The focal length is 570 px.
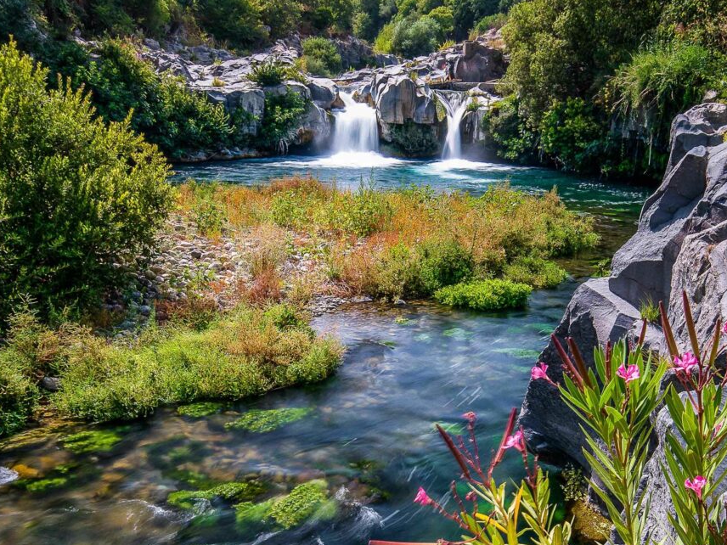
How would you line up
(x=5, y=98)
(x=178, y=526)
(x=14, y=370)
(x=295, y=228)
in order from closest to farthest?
(x=178, y=526), (x=14, y=370), (x=5, y=98), (x=295, y=228)

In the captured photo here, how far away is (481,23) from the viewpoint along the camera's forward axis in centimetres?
4993

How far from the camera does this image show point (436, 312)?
29.6ft

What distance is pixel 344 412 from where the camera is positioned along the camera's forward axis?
6090 mm

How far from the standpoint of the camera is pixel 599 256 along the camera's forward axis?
1167 cm

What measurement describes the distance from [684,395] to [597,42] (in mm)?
22833

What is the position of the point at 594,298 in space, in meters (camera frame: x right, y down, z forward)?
(1.77, 0.20, 4.29)

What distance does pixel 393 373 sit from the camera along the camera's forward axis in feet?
22.9

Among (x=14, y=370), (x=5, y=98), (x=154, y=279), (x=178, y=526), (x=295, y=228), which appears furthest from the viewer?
(x=295, y=228)

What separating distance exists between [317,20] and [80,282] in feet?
168

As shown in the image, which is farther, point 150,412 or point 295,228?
point 295,228

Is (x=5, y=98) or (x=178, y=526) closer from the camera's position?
(x=178, y=526)

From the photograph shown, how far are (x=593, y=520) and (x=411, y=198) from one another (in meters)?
10.4

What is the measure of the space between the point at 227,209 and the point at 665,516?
11.3 m

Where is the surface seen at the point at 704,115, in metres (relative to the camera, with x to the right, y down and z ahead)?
(7.14, -3.30, 11.64)

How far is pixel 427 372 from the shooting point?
6.98m

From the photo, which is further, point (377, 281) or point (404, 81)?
point (404, 81)

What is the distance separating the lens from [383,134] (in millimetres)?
30080

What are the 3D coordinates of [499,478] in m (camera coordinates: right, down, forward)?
(1.17, 1.77, 4.84)

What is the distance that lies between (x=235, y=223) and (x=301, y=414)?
6.78 meters

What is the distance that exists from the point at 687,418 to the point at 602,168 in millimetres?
22123

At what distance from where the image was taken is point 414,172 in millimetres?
23666

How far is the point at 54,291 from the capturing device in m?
7.29
